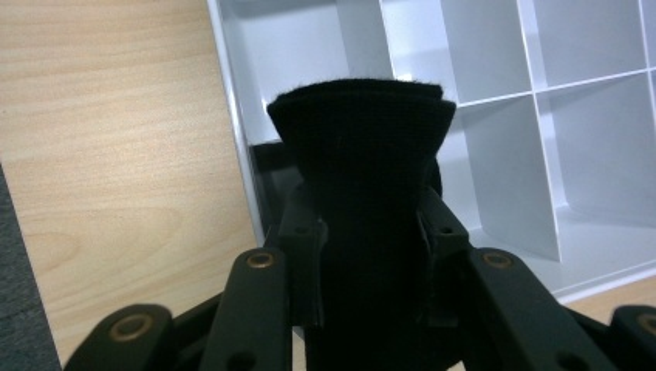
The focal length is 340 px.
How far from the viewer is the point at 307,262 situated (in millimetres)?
77

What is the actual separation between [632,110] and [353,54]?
0.137 m

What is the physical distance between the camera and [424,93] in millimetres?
77

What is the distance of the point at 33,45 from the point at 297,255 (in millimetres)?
171

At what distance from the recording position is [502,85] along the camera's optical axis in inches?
6.15

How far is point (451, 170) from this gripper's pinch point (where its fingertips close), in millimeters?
101

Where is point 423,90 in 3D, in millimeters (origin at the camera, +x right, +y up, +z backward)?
(22, 22, -77)

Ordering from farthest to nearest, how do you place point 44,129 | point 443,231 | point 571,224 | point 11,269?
point 11,269
point 571,224
point 44,129
point 443,231

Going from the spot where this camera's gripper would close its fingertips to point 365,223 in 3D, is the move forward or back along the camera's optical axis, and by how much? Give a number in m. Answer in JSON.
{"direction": "back", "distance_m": 0.028}

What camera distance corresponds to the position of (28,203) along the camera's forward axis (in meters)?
0.156

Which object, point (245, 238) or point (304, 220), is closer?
point (304, 220)

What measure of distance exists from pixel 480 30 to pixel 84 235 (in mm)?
217

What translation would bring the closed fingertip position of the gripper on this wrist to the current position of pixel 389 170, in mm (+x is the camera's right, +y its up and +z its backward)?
(5, 11, 32)

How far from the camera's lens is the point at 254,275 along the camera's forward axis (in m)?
0.067

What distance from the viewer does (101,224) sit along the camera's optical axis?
16.2 cm

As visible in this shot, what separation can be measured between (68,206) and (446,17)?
22.0 cm

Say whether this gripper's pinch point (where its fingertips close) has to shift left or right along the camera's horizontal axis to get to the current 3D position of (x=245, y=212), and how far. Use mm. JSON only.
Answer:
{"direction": "left", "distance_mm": 53}

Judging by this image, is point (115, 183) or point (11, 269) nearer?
point (115, 183)

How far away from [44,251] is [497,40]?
0.770 feet

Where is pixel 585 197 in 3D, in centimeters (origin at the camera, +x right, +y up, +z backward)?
(15.0, -0.7, -19.5)

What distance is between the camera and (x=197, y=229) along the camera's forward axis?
6.74 inches

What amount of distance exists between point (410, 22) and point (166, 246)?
178 mm

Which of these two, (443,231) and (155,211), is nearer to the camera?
(443,231)

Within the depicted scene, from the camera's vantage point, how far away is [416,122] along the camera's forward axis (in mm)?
78

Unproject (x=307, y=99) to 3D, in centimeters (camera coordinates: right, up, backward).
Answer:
(-0.5, 2.0, -7.7)

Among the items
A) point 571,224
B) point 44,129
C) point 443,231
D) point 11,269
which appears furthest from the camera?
point 11,269

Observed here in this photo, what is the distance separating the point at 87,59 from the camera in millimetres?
159
